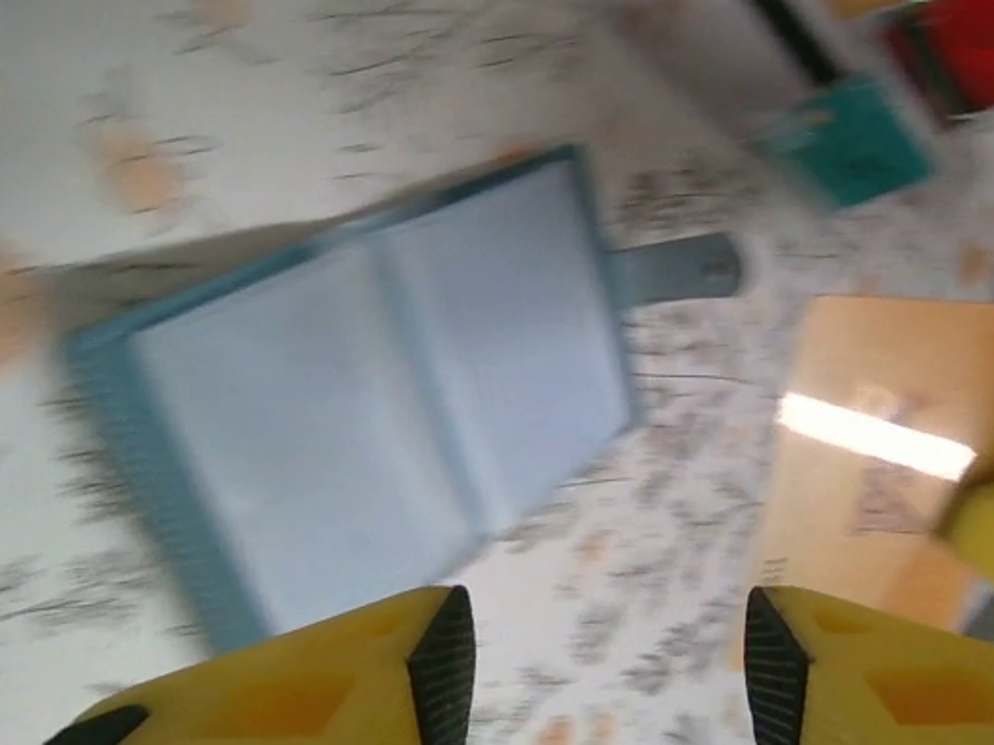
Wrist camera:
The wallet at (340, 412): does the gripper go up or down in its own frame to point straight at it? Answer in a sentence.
It's down in the gripper's frame.

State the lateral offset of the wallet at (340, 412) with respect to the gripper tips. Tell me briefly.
Close to 6.4 cm left.

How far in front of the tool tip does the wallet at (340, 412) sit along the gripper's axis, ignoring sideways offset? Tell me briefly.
8.6 cm more.

